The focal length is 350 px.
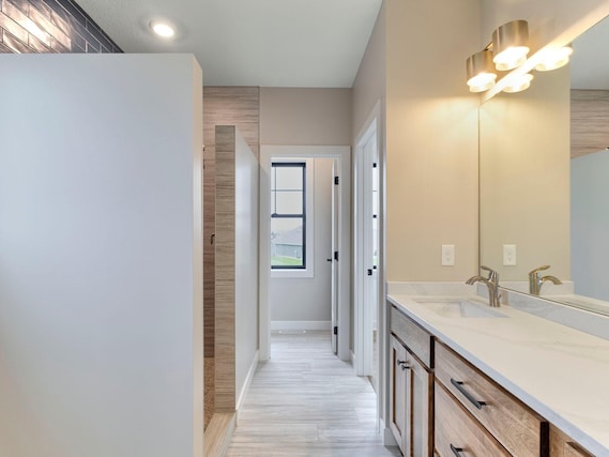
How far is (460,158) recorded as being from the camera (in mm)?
2026

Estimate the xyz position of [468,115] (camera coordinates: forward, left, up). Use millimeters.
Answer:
(2024, -945, 654)

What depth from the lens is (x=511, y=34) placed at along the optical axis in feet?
5.30

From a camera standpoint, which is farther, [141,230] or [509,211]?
[509,211]

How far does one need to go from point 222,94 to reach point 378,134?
1846 millimetres

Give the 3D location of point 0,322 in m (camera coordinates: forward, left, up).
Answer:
(1.36, 1.18, -0.36)

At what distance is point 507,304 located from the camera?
1782 mm

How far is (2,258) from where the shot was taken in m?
1.36

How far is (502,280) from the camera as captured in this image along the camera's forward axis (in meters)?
1.85

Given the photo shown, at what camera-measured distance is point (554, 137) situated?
155 cm

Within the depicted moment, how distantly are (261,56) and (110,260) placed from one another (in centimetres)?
212

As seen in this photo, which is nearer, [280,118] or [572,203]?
[572,203]

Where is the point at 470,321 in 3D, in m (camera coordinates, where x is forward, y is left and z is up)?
(1.44, -0.68, -0.38)

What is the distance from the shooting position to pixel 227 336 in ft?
7.40

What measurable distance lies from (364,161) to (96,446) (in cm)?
262

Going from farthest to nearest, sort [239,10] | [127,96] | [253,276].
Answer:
[253,276], [239,10], [127,96]

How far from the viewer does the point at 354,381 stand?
2.93m

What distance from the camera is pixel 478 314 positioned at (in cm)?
175

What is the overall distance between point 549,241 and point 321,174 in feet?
10.3

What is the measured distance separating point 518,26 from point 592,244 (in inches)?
40.4

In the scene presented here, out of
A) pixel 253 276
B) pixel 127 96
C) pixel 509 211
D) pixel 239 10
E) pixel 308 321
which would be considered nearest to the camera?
pixel 127 96

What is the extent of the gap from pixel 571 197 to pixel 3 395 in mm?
2403

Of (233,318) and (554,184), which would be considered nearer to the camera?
(554,184)
